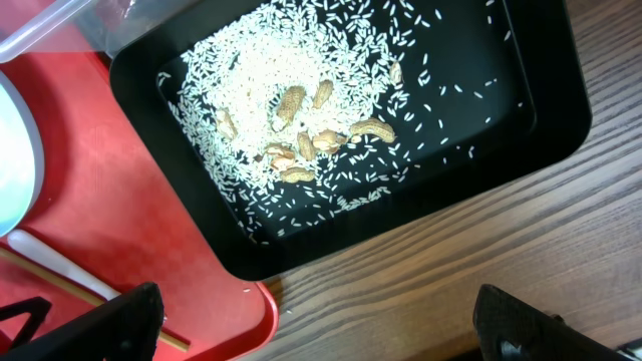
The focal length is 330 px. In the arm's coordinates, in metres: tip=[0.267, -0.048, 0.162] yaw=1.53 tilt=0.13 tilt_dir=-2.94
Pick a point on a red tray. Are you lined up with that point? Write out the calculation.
Red tray: pixel (107, 215)
Spot straight below the gripper: (326, 161)
Gap right in the image ~ -0.191 m
Gap up in the image ~ -0.052 m
Image right, in the arm's axes = (cos(yaw), sin(yaw)) = (cos(1.53), sin(1.53)) = (0.041, 0.999)
Image up, in the arm's axes = (-sin(yaw), cos(yaw)) = (-0.999, 0.041)
Move = gap right * image right + gap up * image up = -0.191 * (0.041, 0.999) + (-0.052) * (-0.999, 0.041) = (0.044, -0.193) m
Target = tip + move = (0.267, -0.048) + (0.044, -0.193) = (0.311, -0.241) m
Distance to move = sqrt(0.044**2 + (-0.193)**2) = 0.198 m
Lined up (within 0.02 m)? 0.198 >= 0.02, so no
